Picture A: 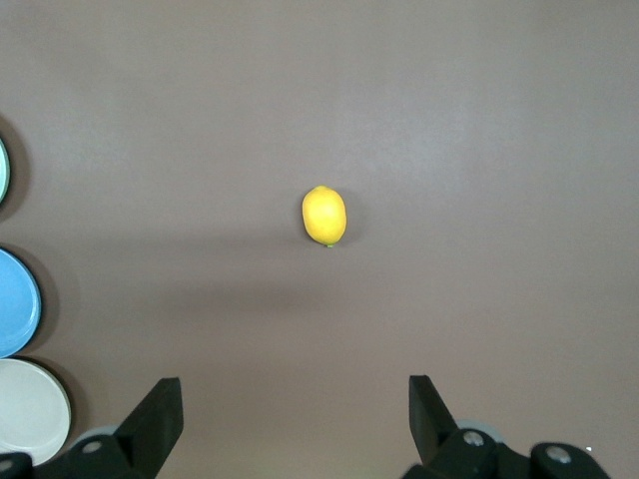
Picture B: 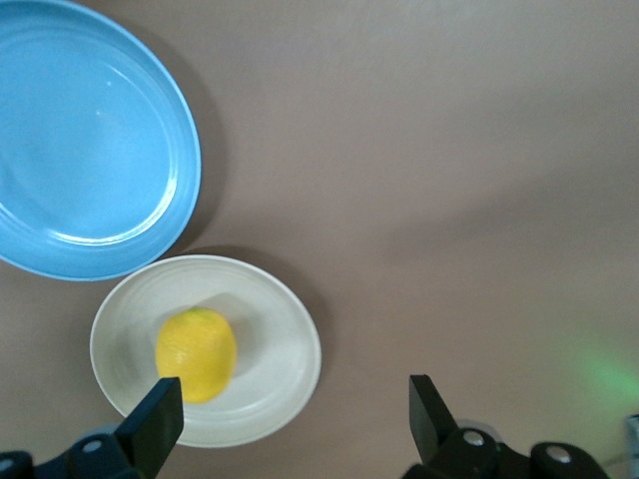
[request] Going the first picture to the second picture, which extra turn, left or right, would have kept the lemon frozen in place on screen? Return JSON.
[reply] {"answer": "left"}
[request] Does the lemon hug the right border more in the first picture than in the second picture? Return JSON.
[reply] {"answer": "yes"}
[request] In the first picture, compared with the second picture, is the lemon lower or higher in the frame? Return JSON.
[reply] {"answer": "higher"}
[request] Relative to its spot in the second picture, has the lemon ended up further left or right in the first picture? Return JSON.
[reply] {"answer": "right"}
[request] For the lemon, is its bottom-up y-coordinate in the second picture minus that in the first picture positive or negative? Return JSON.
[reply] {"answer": "negative"}
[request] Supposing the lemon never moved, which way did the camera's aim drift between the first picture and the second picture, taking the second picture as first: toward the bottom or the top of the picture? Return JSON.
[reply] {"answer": "the bottom"}
